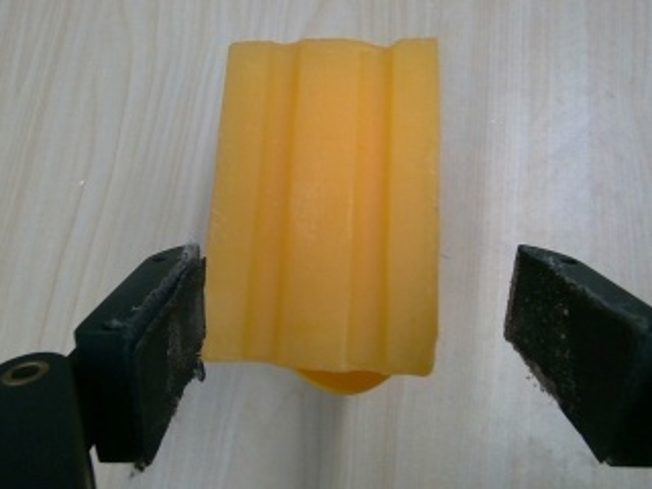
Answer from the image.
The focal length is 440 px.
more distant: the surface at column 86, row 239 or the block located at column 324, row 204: the surface at column 86, row 239
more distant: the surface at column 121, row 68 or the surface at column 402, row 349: the surface at column 121, row 68
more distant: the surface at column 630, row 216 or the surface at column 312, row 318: the surface at column 630, row 216
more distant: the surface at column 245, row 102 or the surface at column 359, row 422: the surface at column 359, row 422
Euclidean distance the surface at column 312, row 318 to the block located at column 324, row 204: 3.4 cm
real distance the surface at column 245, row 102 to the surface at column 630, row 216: 18.6 cm
